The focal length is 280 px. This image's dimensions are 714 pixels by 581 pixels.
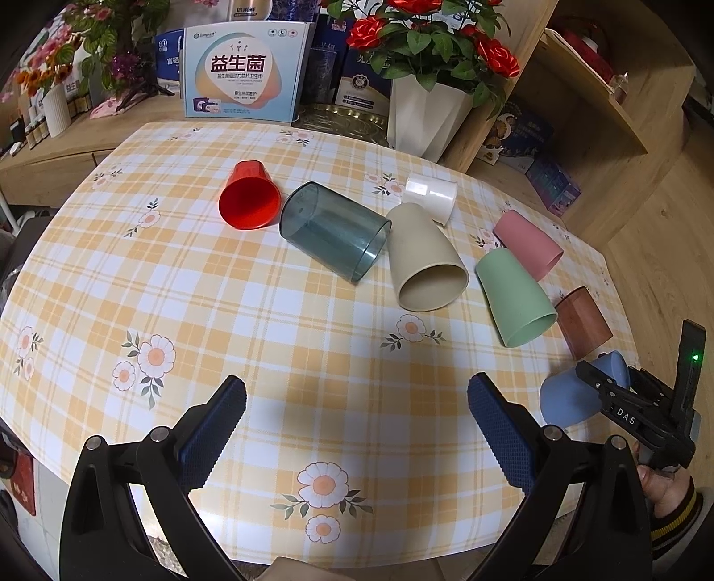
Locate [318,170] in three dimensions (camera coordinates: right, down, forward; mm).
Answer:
(-54, -185, 370)

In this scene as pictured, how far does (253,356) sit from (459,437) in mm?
197

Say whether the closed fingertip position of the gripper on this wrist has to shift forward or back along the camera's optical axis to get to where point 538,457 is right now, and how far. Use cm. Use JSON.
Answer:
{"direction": "back", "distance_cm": 7.4}

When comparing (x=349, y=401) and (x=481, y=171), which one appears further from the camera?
(x=481, y=171)

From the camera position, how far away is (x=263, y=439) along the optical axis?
0.181 metres

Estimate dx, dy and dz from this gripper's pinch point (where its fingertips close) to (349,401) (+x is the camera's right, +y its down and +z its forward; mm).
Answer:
(-4, 51, 83)

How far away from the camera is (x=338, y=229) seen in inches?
9.12

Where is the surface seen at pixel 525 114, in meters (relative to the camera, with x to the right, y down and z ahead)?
(0.487, -0.522, 0.541)

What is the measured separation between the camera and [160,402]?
16.9cm

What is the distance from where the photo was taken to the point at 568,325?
0.309 m

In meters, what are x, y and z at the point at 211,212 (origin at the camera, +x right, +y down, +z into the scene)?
(-0.170, -0.099, 0.281)

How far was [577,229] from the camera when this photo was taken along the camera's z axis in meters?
0.560

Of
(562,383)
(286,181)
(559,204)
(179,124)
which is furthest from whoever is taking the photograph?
(559,204)

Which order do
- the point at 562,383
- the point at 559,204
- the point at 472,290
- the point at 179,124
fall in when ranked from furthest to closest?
the point at 559,204 > the point at 179,124 > the point at 472,290 > the point at 562,383

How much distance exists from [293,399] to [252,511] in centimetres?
10.0

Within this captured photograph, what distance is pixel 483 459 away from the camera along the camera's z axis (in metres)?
0.208

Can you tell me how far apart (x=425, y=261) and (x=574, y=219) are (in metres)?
0.683

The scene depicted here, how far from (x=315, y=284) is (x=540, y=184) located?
785 millimetres

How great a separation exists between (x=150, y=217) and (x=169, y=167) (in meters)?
0.114

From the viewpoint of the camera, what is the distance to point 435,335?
269 millimetres

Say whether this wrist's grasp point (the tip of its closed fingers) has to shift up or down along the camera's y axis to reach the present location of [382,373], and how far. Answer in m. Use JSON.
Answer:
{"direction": "down", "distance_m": 0.032}

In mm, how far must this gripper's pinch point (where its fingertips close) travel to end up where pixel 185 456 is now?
88

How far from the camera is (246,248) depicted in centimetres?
26.7

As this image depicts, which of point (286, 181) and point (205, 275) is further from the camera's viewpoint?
point (286, 181)

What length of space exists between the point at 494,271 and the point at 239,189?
295 millimetres

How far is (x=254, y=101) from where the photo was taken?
1.461ft

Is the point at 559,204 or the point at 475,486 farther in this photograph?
the point at 559,204
